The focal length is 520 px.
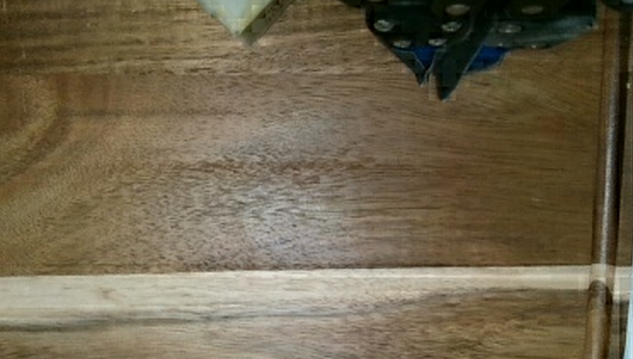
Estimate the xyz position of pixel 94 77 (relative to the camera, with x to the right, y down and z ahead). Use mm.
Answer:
(-79, -36, 189)

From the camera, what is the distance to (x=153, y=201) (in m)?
0.20

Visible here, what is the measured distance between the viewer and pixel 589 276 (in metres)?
0.20

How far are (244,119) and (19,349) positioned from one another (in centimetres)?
12.2

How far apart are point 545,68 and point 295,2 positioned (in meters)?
0.09

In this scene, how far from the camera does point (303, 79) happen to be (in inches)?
7.43

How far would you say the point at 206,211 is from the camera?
7.69 inches

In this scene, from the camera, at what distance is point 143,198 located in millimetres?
195

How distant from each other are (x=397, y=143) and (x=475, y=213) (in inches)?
1.57

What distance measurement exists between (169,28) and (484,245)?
140 millimetres

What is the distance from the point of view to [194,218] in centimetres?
19.6

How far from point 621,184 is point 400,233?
0.287ft

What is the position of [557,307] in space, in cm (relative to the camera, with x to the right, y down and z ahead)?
(9.3, 4.9, 20.1)

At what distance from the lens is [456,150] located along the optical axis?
19.2 cm

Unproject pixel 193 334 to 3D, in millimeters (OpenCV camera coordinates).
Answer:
(-47, 59, 202)

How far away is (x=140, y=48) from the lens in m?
0.19

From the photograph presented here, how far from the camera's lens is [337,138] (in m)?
0.19

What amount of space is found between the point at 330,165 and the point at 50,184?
10.2 centimetres
